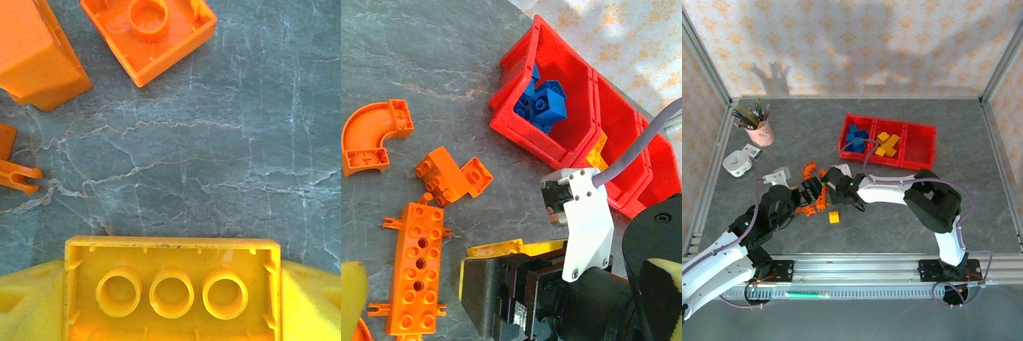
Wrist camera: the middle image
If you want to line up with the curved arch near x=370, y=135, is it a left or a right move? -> Easy: left.
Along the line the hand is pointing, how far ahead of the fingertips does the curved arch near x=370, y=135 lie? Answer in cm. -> 15.6 cm forward.
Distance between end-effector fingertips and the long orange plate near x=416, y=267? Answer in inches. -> 5.5 in, roughly.
